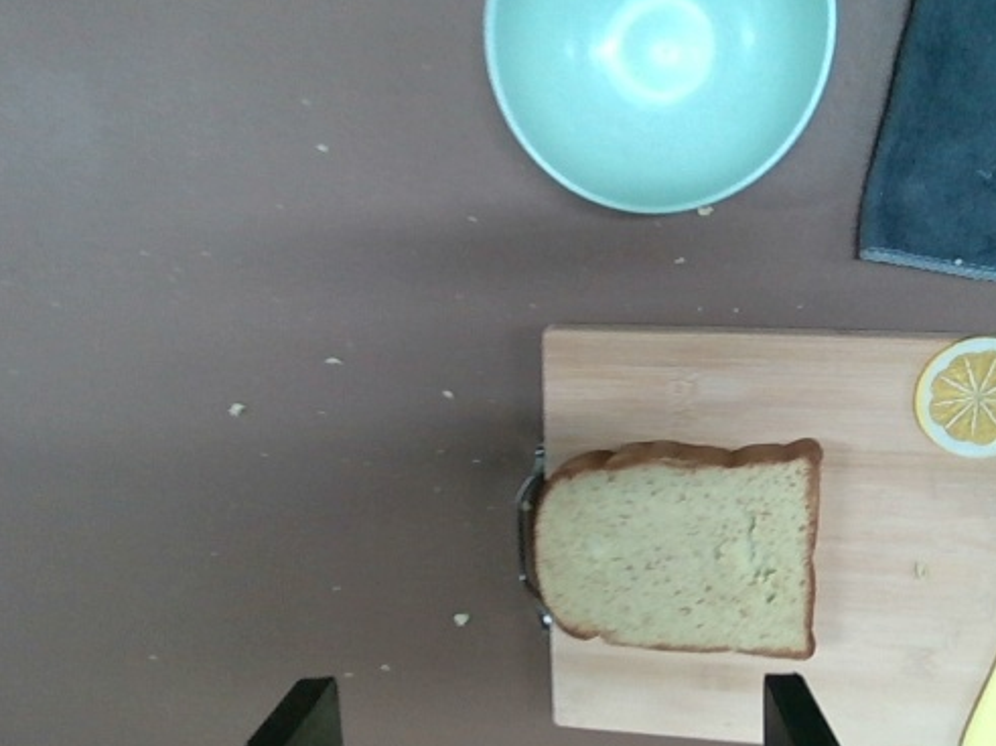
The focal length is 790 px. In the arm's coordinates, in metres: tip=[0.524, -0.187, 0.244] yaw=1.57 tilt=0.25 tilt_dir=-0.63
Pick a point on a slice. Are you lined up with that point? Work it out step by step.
Slice: pixel (682, 544)
Where the gripper would land: (648, 379)
Offset right in the image ≈ 0.019 m
Offset up in the image ≈ -0.080 m
Image right, in the arm's axes = (cos(yaw), sin(yaw)) = (cos(1.57), sin(1.57)) = (0.001, 1.000)
Image up, in the arm's axes = (-sin(yaw), cos(yaw)) = (-1.000, 0.001)
Move = offset right × image right + offset up × image up = 0.019 × (0.001, 1.000) + (-0.080) × (-1.000, 0.001) = (0.080, 0.019) m
New position = tip + move = (0.524, -0.187) + (0.080, 0.019) = (0.604, -0.168) m
Distance to move = √(0.080² + 0.019²) = 0.082 m
Lined up (within 0.02 m)? 0.082 ≥ 0.02, so no
